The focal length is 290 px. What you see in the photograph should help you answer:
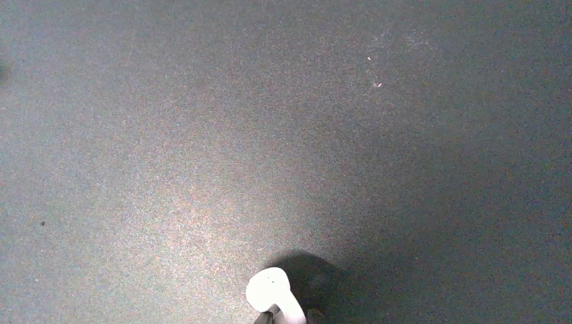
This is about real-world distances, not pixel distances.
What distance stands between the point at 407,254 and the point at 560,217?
0.155 ft

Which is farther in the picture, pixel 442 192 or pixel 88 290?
pixel 88 290

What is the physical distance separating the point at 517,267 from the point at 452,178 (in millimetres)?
35

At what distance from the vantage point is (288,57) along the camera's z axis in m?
0.112

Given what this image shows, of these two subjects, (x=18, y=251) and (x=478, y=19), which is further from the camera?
(x=18, y=251)

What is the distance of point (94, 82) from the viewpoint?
0.135m

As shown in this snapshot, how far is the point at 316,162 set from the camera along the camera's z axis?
0.110m

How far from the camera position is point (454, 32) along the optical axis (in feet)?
0.320

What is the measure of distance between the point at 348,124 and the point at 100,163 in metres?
0.113

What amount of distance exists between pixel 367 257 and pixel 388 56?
7.2 centimetres

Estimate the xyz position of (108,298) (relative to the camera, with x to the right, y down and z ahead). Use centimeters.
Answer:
(-8.1, 6.3, 13.5)

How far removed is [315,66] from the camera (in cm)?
11.0

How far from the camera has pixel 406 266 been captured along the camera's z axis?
102 millimetres

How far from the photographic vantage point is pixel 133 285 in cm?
13.1

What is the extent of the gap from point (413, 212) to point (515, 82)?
53 mm

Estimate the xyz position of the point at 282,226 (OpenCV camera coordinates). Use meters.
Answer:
(0.000, 0.025, 0.113)

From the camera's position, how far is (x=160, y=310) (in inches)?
5.02

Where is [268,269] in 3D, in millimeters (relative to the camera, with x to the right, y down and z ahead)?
(-6, 41, 111)

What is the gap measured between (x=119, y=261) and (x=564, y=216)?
17.1 cm

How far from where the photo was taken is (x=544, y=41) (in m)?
0.091

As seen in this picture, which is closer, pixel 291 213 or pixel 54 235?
pixel 291 213
